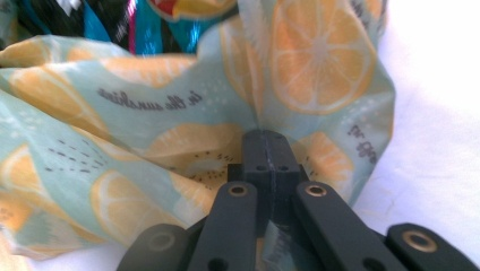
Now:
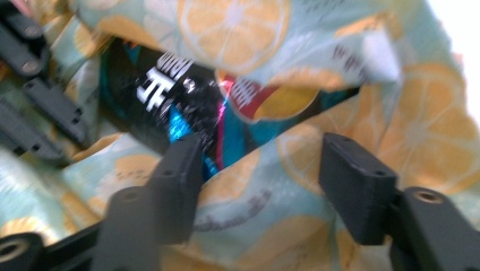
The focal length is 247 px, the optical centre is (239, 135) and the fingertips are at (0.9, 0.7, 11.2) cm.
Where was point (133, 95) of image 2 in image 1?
[52, 3]
